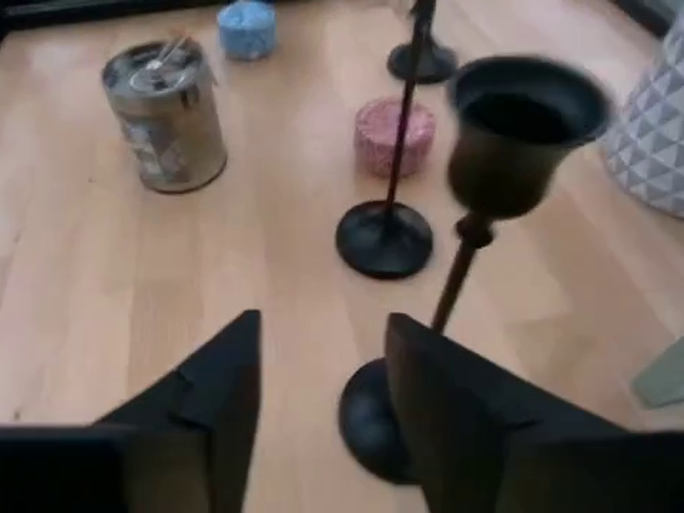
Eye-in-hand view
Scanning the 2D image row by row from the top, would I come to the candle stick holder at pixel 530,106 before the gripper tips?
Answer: yes
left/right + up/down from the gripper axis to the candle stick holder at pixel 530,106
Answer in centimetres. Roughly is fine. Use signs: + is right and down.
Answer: [+4, -5]
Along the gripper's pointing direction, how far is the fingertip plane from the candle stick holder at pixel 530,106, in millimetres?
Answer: 13
